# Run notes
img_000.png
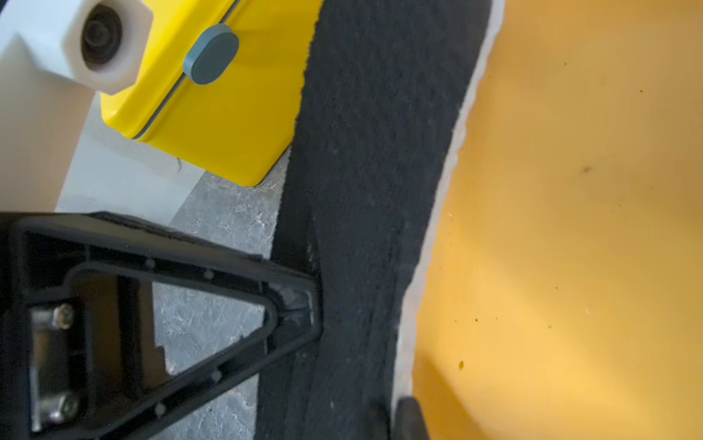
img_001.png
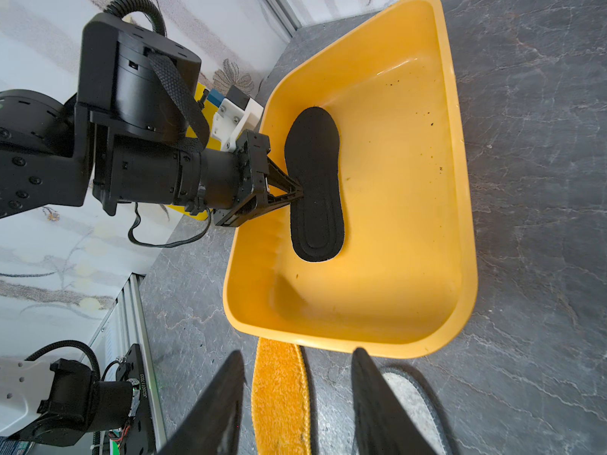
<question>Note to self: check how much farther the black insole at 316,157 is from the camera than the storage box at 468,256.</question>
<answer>193 mm.</answer>
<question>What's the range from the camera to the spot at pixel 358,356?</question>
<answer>92 mm.</answer>
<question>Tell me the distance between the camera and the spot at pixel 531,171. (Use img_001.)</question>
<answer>223 mm.</answer>
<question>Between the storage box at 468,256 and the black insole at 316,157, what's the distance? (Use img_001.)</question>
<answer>237 mm.</answer>
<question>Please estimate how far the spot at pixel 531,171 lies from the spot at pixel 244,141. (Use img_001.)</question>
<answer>252 mm.</answer>
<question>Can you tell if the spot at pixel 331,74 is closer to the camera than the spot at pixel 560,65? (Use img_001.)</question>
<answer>No.</answer>
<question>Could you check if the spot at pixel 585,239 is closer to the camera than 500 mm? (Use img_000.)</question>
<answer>Yes.</answer>
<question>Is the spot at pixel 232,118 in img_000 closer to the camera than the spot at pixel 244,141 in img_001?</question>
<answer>No.</answer>
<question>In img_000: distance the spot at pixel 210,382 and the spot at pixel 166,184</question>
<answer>542 mm.</answer>
